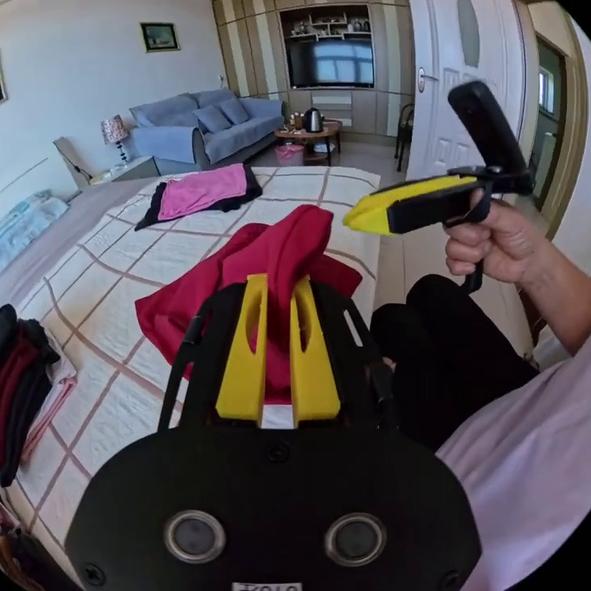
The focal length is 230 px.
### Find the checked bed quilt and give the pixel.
[112, 255]

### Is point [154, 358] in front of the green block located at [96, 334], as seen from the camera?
This image doesn't seem to have a green block in it.

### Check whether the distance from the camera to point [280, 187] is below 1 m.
yes

